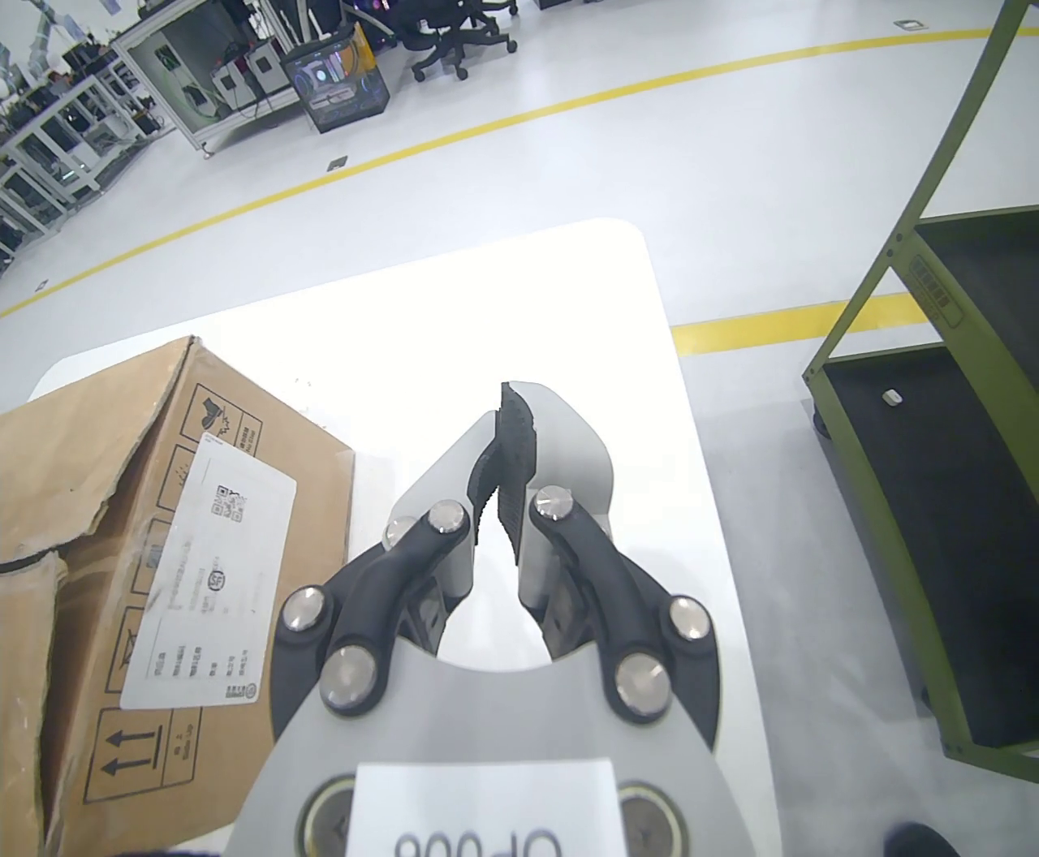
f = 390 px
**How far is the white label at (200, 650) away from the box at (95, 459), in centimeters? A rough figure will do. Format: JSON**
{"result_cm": 11}

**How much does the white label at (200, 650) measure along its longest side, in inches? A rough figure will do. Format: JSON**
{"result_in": 5}

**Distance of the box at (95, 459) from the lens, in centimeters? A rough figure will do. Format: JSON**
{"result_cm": 19}

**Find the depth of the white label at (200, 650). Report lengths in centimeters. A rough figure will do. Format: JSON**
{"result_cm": 18}

